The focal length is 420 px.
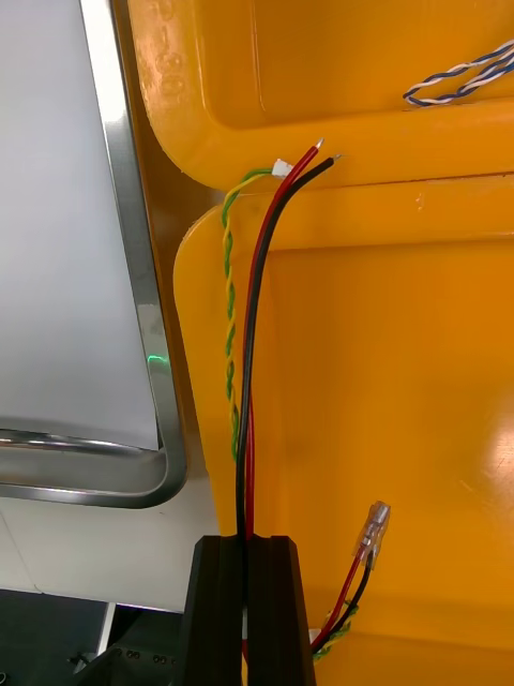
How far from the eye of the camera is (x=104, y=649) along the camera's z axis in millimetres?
571

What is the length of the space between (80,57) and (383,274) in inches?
5.73

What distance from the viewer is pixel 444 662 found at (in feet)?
0.870

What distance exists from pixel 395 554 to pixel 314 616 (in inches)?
3.23

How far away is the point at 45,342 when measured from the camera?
0.716ft

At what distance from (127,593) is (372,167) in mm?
333

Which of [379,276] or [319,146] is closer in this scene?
[319,146]

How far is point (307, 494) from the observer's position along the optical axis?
237mm

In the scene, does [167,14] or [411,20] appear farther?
[411,20]

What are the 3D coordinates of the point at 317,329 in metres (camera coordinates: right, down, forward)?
(0.032, -0.006, 0.194)

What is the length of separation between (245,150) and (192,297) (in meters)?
0.043

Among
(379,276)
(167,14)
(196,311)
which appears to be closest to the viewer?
(167,14)

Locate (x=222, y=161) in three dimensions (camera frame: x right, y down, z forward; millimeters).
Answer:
(-7, -47, 109)

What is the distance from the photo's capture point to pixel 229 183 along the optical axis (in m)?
0.112

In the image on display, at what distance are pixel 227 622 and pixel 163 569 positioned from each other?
24.5 centimetres

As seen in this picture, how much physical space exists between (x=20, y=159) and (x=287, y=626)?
0.196m

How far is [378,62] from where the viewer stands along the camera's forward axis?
0.477 feet

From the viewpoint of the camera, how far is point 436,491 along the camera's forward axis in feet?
0.725

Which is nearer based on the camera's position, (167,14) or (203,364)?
(167,14)

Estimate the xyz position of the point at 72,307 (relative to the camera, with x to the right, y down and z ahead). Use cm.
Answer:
(-8.6, -1.7, 20.6)

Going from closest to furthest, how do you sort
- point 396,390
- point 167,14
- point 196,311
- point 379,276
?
point 167,14 → point 196,311 → point 379,276 → point 396,390

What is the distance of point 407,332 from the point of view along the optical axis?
187 millimetres

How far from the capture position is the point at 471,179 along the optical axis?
0.372 ft
